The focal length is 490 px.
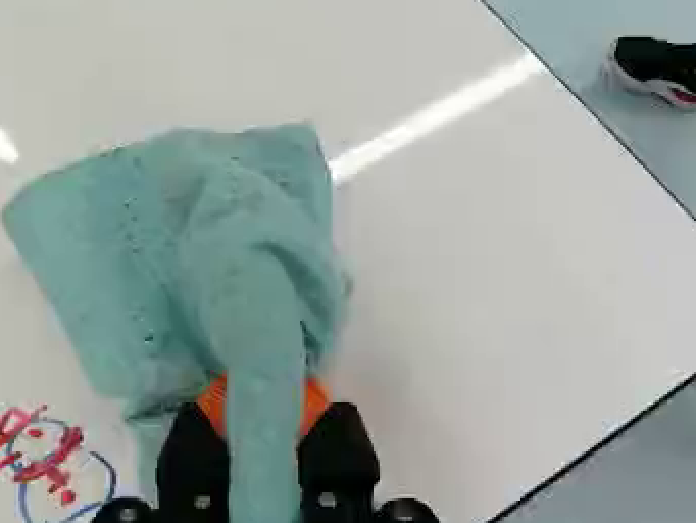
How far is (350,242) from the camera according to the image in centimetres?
23.7

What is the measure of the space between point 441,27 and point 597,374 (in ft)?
0.643

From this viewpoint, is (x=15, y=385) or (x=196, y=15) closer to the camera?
(x=15, y=385)

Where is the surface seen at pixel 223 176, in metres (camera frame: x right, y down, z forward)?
(-0.041, -0.028, 0.160)

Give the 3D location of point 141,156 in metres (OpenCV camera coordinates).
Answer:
(-0.076, -0.039, 0.173)

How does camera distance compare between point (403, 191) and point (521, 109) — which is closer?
point (403, 191)

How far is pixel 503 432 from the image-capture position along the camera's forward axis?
214 mm

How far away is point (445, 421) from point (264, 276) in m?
0.118

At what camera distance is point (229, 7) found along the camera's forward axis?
11.01 inches

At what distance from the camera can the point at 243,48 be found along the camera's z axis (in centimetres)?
27.0

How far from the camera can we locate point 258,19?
0.914 ft

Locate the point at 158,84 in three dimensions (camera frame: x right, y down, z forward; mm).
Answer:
(-101, -94, 255)

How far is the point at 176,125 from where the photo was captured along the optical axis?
24.7 centimetres

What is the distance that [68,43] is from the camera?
0.844ft

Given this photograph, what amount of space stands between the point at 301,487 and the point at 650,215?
22.8 cm

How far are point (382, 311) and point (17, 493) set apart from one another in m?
0.175

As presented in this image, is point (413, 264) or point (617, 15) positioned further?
point (617, 15)

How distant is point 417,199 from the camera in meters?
0.250

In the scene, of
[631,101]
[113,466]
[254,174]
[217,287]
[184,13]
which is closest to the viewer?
[217,287]

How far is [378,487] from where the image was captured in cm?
19.6

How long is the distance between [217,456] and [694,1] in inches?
73.43

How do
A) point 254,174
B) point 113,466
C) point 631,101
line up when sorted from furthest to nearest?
point 631,101, point 113,466, point 254,174

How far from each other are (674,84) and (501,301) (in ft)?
4.411
